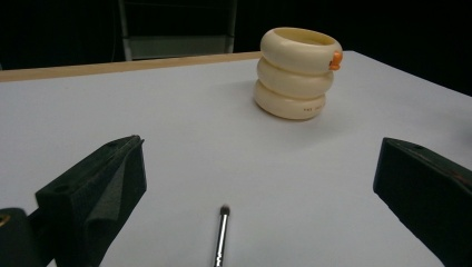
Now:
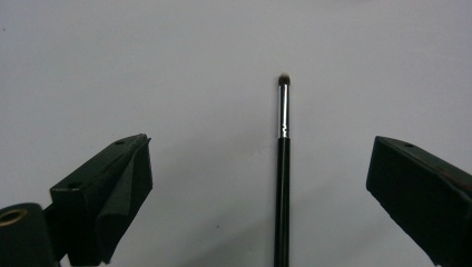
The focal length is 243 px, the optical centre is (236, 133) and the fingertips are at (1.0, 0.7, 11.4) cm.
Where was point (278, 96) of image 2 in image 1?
[218, 224]
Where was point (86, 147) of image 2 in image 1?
out of view
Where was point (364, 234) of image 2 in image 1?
out of view
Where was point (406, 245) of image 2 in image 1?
out of view
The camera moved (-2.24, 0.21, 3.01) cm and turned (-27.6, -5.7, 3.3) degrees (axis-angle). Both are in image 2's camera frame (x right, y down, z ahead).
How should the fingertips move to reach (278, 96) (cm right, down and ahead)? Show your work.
In image 1: (218, 224)
Lens distortion: small
Without the rotation = (218, 224) rotated by (27.6, 5.7, -3.3) degrees = (245, 103)
Shift in x = 245 − 278 = -33 px
Pixels from centre = 245 − 236 = 9 px
Depth = (focal length × move right − pixels from centre × move ahead) ÷ shift = (243 × (-2.24) − 9 × 3.01) ÷ (-33) = (-544.32 − 27.09) ÷ (-33) = -571.41 ÷ (-33) = 17.3 cm
Right of the camera = (x − centre x) × depth ÷ focal length = (278 − 236) × 17.3 ÷ 243 = 3.0 cm
Down from the camera = (y − centre y) × depth ÷ focal length = (96 − 133) × 17.3 ÷ 243 = -2.6 cm
From the fingertips = (right, down, depth) − fingertips = (3.0, -2.6, 17.3) − (1.0, 0.7, 11.4) = (2.0, -3.3, 5.9) cm
Between the fingers? no
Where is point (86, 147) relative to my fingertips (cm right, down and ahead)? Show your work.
In image 1: out of view, so can't triangulate
Estimated depth ≈ 15.1 cm
Right of the camera = (x − centre x) × depth ÷ focal length = (86 − 236) × 15.1 ÷ 243 = -9.3 cm
Down from the camera = (y − centre y) × depth ÷ focal length = (147 − 133) × 15.1 ÷ 243 = 0.9 cm
From the fingertips = (right, down, depth) − fingertips = (-9.3, 0.9, 15.1) − (1.0, 0.7, 11.4) = (-10.3, 0.2, 3.7) cm
Between the fingers? no
